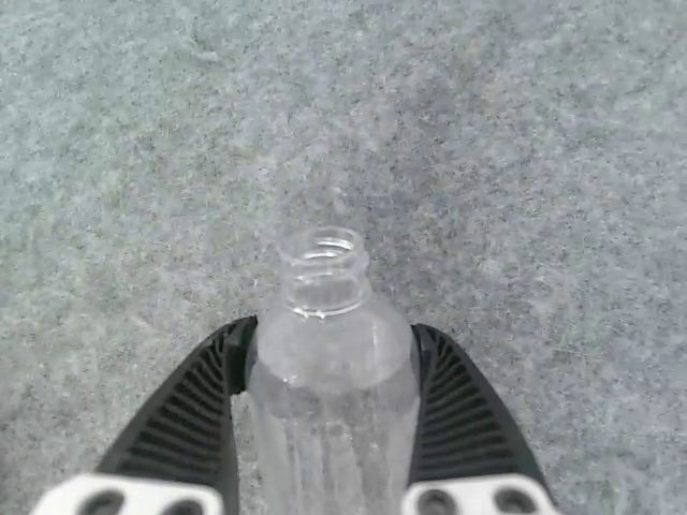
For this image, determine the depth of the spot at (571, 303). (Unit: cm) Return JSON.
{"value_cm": 19.1}

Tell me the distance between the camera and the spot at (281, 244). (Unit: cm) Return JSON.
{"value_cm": 21.2}

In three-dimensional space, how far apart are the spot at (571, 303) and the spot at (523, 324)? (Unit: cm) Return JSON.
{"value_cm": 2.1}

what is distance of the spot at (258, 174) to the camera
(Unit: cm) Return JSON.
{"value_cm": 22.4}

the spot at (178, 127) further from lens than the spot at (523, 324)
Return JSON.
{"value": true}

